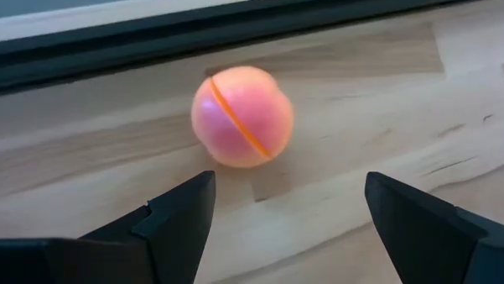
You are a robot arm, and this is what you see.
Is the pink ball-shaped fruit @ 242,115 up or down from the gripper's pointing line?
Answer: up
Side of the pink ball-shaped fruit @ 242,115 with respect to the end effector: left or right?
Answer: left
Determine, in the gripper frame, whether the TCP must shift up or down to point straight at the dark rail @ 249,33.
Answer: up
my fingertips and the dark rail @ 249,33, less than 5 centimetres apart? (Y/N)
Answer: N
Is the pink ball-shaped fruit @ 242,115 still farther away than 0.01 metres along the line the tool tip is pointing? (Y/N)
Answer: Y
